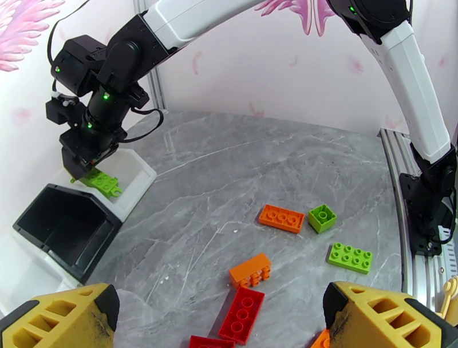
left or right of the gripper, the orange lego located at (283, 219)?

right

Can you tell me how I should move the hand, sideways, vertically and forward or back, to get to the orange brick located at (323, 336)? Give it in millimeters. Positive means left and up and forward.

-111, -161, 43

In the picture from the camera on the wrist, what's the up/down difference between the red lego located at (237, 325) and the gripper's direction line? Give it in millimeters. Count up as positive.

-156

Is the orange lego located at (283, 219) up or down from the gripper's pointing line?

down

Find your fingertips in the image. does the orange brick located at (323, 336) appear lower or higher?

lower

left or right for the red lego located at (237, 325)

right

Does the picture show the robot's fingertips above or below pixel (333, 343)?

above

